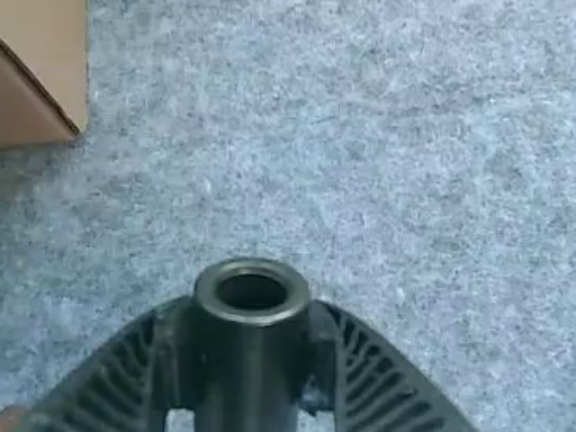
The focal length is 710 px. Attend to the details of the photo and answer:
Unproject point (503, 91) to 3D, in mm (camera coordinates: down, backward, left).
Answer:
(-37, -207, -64)

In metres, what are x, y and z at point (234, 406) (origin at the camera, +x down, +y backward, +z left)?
(0.030, -0.116, 0.009)

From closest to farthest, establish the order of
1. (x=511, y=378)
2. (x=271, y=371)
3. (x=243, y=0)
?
(x=271, y=371) < (x=511, y=378) < (x=243, y=0)

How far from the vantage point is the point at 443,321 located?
0.189m

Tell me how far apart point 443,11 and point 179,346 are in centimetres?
14.7

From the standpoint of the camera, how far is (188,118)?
8.34 inches

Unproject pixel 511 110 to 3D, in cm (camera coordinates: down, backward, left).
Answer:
(-3.1, -20.5, -6.5)

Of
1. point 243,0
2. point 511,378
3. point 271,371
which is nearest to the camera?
point 271,371

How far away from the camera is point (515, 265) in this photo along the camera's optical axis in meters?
0.191

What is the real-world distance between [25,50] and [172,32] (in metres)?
0.058

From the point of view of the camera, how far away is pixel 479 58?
21.0 centimetres

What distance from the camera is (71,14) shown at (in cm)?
21.0

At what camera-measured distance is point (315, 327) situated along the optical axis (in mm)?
118

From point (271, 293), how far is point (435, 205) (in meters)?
0.090

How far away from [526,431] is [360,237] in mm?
64

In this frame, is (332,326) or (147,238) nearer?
(332,326)

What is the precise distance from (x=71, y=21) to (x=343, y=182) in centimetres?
9.3

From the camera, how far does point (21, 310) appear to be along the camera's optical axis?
199 mm

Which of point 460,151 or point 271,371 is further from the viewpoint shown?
point 460,151

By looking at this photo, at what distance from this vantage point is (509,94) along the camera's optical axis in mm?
206

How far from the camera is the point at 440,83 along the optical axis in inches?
8.23

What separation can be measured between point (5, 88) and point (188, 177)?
5.4cm
